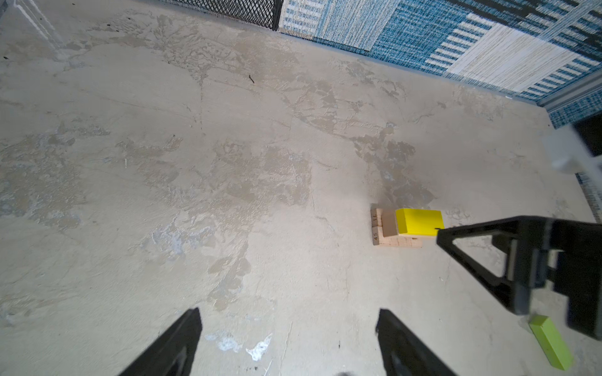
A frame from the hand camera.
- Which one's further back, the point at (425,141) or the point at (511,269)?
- The point at (425,141) is further.
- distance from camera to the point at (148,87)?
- Maybe 29.7 centimetres.
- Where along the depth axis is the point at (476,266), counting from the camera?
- It's 18.2 centimetres away.
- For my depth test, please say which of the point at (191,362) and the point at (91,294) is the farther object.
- The point at (91,294) is deeper.
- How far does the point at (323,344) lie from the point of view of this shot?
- It's roughly 25.2 centimetres from the lens.
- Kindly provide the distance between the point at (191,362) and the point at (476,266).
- It comes to 22.3 centimetres.
